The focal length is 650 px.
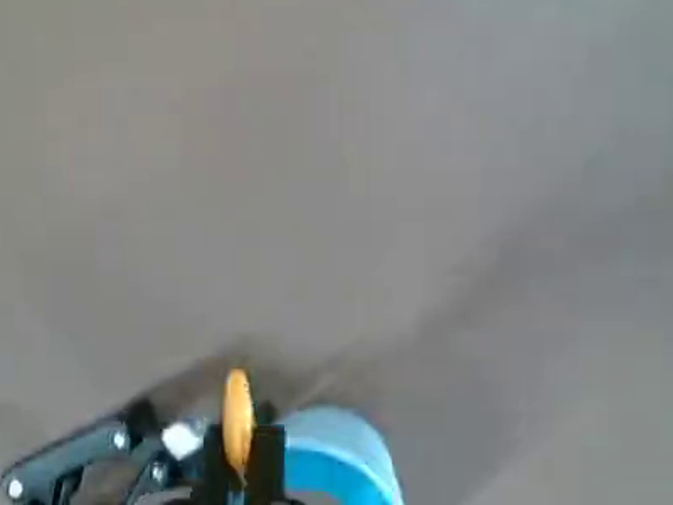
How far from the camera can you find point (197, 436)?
23.9cm

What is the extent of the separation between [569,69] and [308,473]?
0.194 metres

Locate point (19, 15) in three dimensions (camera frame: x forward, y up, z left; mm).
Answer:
(306, 117, 157)

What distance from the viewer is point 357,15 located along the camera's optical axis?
288 mm

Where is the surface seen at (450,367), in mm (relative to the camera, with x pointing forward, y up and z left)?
(285, -49, -48)

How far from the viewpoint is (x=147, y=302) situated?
30.0 centimetres

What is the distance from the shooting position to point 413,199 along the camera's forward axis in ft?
0.940

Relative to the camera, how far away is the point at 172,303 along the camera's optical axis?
299 mm

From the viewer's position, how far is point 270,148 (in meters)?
0.293

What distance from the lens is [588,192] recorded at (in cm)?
27.8

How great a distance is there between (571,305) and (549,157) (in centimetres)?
6.3

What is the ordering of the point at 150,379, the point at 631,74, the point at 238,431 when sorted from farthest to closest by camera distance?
the point at 150,379 > the point at 631,74 > the point at 238,431

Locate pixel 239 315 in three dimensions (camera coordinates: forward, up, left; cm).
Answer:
(29.5, -2.9, 4.4)

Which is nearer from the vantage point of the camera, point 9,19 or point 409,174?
point 409,174

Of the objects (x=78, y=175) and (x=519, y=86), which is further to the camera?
(x=78, y=175)

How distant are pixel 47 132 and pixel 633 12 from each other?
268 mm

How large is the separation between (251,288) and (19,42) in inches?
6.63

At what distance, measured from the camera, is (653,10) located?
274 mm

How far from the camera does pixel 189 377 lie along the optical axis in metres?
0.298

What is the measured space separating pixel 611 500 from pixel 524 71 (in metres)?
0.182

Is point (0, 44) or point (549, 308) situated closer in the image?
point (549, 308)

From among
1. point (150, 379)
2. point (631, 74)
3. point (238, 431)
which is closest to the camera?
point (238, 431)

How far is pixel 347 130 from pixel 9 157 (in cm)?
16.7
